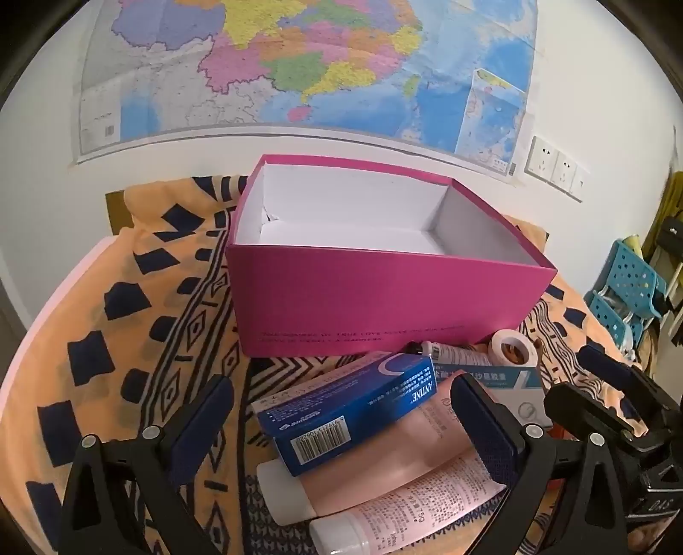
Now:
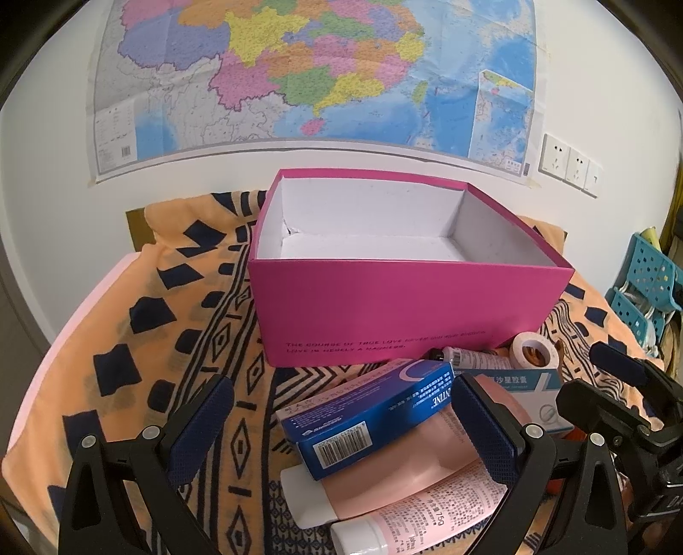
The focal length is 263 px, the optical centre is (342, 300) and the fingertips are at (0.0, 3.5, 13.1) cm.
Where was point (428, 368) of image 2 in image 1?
[408, 362]
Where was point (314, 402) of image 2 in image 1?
[290, 394]
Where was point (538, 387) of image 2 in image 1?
[517, 384]
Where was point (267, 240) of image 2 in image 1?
[245, 227]
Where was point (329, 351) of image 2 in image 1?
[306, 341]
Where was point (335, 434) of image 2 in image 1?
[313, 429]
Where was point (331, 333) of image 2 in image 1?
[308, 323]
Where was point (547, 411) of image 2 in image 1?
[526, 408]
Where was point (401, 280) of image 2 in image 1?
[381, 269]
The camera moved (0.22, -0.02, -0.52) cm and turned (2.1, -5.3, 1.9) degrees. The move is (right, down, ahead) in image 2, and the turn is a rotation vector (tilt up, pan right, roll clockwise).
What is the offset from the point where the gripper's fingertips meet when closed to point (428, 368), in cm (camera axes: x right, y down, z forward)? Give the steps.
Same point in image 1: (408, 362)
Lens distortion: too large to triangulate
Estimated depth ≈ 15.9 cm
Right of the camera ≈ 5.5 cm
Down from the camera ≈ 4.4 cm
Offset = (right, down, depth) - fingertips = (5.5, 4.4, 15.9) - (0.0, 3.5, 13.1) = (5.5, 0.9, 2.8) cm
Is that point where the fingertips would close? no
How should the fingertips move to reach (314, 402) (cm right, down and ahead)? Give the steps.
Same point in image 1: (290, 394)
Lens distortion: small
Without the rotation = (290, 394) rotated by (-2.1, 5.3, -1.9) degrees = (318, 405)
Shift in x = 318 - 314 = 4 px, too small to triangulate
Estimated depth ≈ 16.3 cm
Right of the camera ≈ -1.9 cm
Down from the camera ≈ 6.7 cm
Offset = (right, down, depth) - fingertips = (-1.9, 6.7, 16.3) - (0.0, 3.5, 13.1) = (-1.9, 3.2, 3.2) cm
Is that point where the fingertips would close? no
